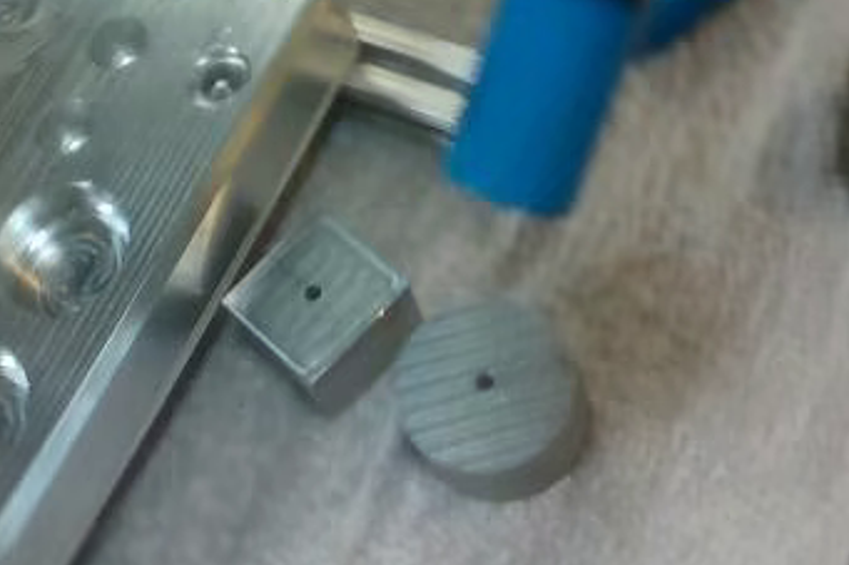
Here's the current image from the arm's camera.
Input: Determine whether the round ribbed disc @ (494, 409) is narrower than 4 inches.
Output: Yes.
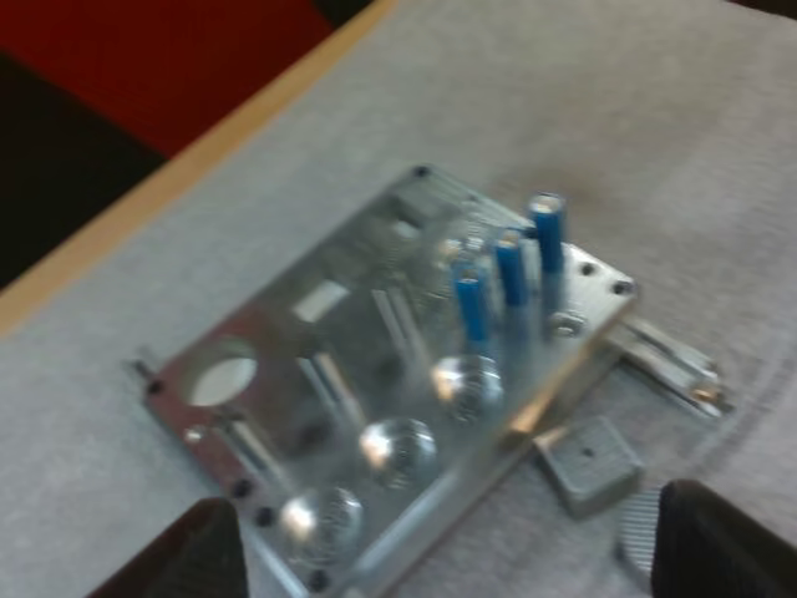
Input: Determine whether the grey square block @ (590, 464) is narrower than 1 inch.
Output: No.
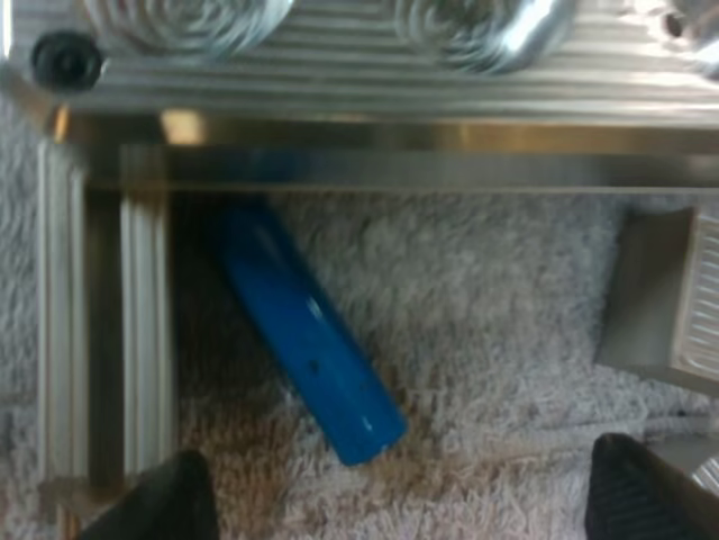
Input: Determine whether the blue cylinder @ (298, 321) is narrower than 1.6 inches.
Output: Yes.
